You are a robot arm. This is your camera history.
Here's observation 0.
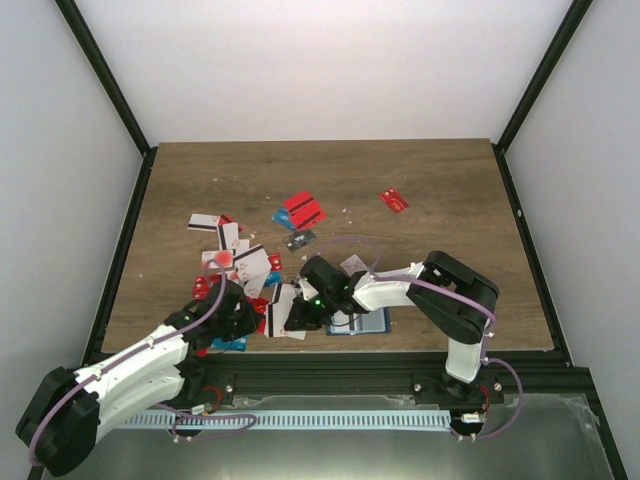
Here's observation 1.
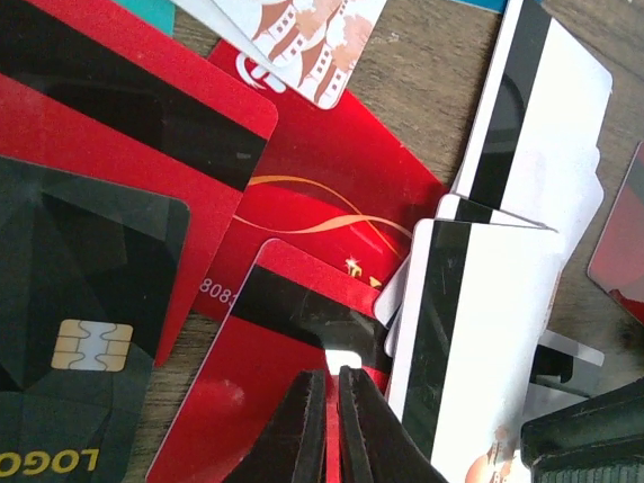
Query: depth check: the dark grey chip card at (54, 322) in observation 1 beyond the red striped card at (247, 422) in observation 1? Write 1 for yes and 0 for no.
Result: 0
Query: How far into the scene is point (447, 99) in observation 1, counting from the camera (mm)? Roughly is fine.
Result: 106 mm.
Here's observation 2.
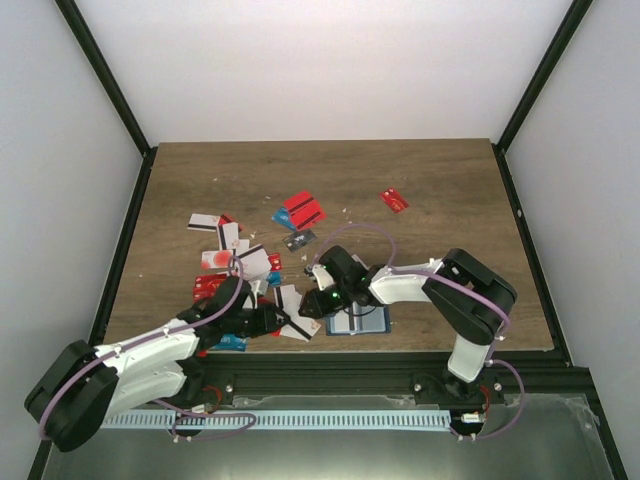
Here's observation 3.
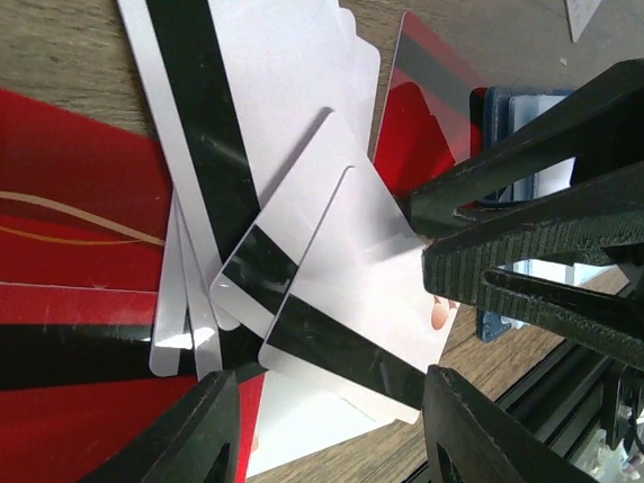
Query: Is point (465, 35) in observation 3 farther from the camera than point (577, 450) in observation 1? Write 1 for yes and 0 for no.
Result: 1
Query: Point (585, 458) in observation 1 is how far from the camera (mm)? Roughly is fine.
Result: 114 mm.
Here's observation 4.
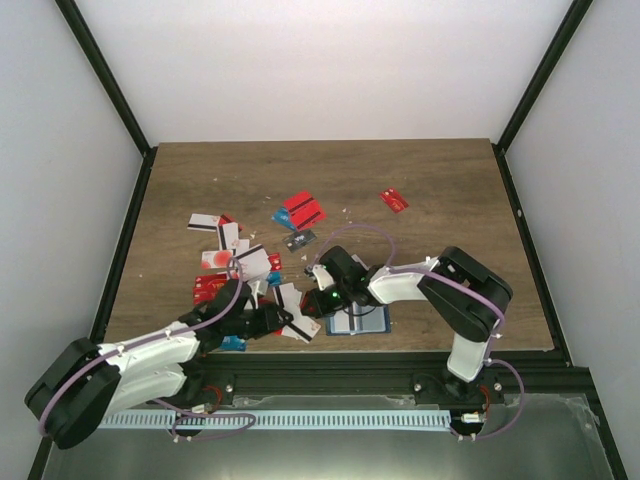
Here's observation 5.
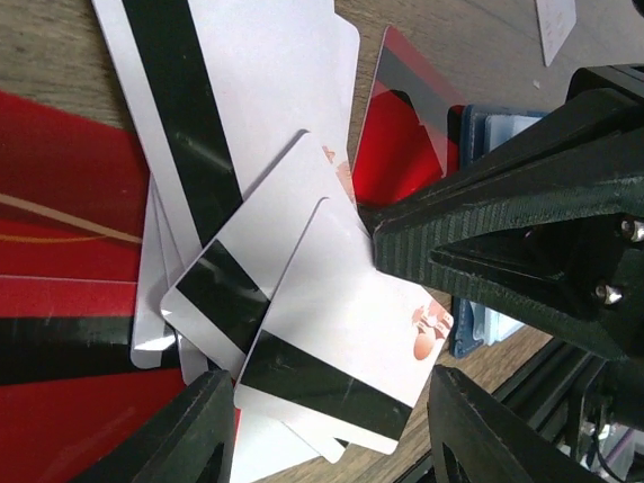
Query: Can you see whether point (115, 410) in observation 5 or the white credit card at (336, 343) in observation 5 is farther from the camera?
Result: The white credit card at (336, 343) in observation 5.
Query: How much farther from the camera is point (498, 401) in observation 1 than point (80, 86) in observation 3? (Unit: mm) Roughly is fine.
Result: 52 mm.
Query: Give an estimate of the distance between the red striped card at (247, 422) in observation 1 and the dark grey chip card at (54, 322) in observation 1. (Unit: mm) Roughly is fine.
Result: 42 mm.
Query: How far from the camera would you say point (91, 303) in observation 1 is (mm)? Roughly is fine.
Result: 73 mm.
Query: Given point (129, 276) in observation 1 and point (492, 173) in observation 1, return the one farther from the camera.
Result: Point (492, 173) in observation 1.
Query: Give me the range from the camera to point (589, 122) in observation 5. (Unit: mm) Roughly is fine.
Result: 114 mm.
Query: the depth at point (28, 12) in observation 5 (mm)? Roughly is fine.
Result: 66 mm.
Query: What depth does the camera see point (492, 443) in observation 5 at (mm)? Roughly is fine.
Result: 62 mm.
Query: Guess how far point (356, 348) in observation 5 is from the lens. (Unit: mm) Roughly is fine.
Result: 128 mm.
